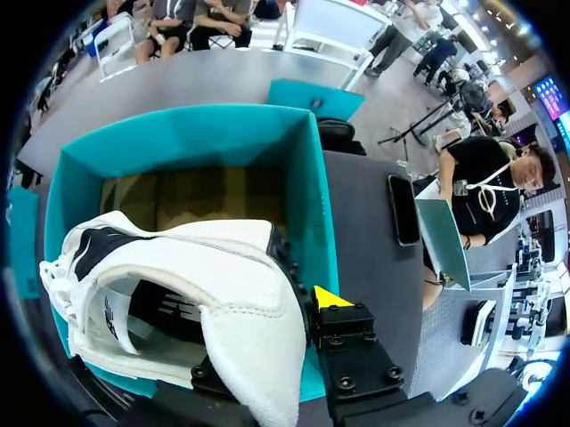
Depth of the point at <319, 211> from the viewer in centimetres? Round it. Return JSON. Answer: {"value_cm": 17}
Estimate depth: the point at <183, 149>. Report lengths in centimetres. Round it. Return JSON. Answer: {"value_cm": 20}
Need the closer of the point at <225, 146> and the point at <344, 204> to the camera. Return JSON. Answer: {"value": "point at <225, 146>"}
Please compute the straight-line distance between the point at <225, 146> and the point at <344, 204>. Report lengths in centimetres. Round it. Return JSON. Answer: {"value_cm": 22}
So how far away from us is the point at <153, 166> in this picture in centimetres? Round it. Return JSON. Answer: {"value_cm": 22}
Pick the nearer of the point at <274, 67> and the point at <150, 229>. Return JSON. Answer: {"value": "point at <150, 229>"}
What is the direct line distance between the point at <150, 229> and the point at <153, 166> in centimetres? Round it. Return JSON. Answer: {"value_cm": 10}
